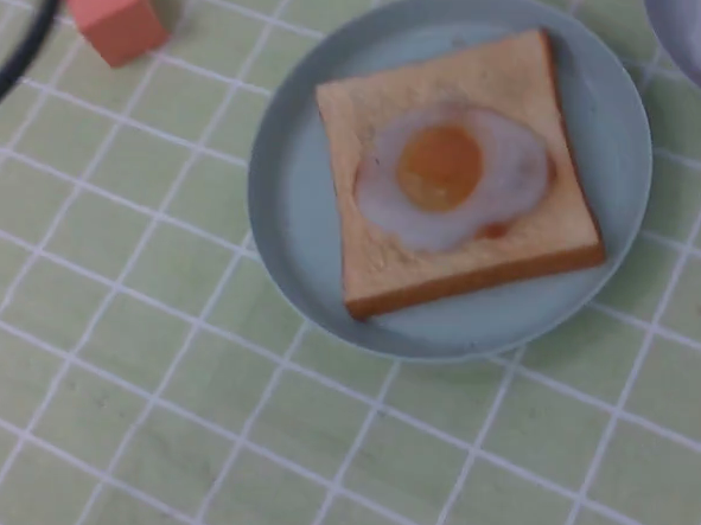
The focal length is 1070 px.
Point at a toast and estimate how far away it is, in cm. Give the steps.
Location: (501, 72)
Endpoints: (337, 206), (570, 146)
Size in the image = sqrt((570 - 337)**2 + (206 - 146)**2) = 241 px
True size ~ 10.9 cm
Distance from the camera = focal length * true size / size in the image = 1070 * 10.9 / 241 = 48.4 cm
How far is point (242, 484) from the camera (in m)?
0.467
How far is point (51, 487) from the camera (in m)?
0.482
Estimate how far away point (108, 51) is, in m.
0.554
